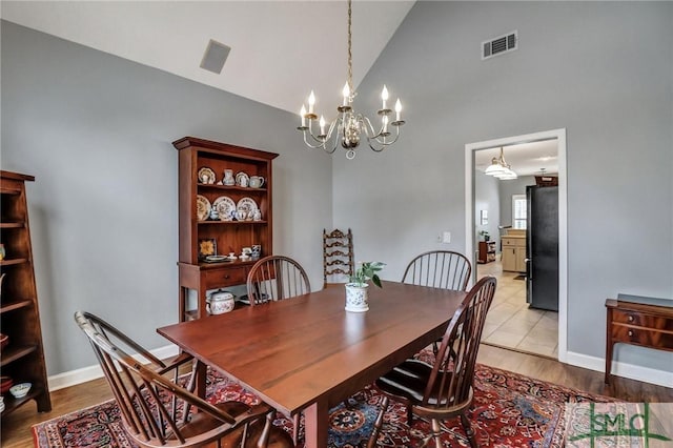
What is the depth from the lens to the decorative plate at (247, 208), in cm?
354.9
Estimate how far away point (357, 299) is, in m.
1.888
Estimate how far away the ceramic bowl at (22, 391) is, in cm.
205.7
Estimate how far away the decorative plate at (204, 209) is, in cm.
319.9
